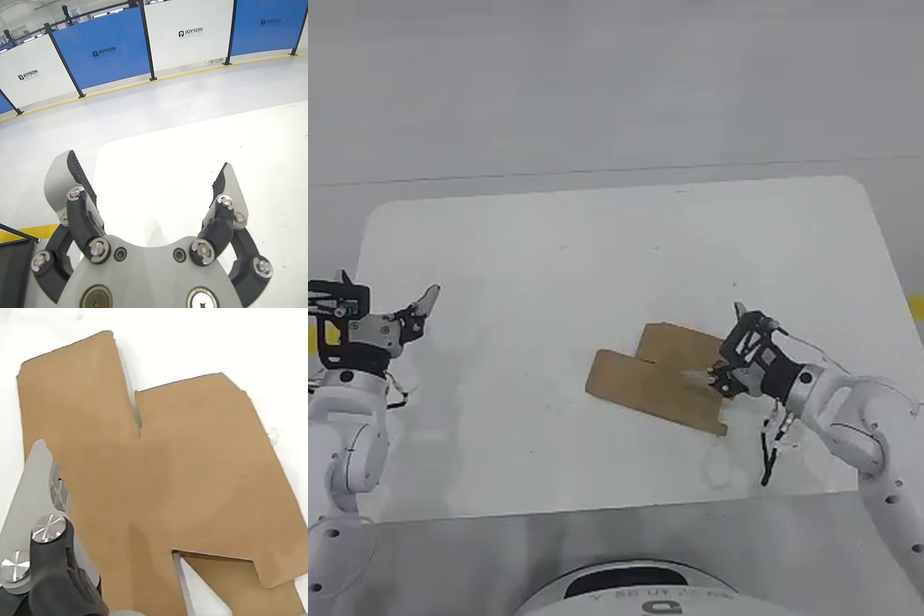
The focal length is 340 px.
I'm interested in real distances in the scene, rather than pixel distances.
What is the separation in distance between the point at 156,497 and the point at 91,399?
9.0 centimetres

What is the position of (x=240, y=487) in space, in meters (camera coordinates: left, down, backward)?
(-0.053, 0.018, -0.222)

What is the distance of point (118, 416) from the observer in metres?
0.256

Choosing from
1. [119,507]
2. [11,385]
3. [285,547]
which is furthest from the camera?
[11,385]

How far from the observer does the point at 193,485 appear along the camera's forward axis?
0.747ft

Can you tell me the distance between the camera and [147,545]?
218 millimetres

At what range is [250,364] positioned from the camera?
259 millimetres

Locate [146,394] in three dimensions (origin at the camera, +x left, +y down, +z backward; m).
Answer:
(0.008, -0.049, -0.260)

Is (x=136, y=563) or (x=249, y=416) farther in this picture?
(x=249, y=416)

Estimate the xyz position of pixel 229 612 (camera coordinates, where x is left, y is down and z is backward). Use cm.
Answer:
(-4.0, 8.4, -19.8)

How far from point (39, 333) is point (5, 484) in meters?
0.129

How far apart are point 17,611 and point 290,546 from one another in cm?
15.2

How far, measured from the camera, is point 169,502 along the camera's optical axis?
22.6cm

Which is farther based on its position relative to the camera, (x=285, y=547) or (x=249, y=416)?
(x=249, y=416)

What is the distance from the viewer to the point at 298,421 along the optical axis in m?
0.234

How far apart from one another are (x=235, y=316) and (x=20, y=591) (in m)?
0.257

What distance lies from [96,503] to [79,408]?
7.2cm

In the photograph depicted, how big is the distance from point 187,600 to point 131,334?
0.203 m

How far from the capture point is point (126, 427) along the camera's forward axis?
0.252m

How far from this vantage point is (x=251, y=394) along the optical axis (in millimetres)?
248

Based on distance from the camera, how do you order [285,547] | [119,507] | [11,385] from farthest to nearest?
[11,385] > [119,507] > [285,547]

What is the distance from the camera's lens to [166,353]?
27.4 cm
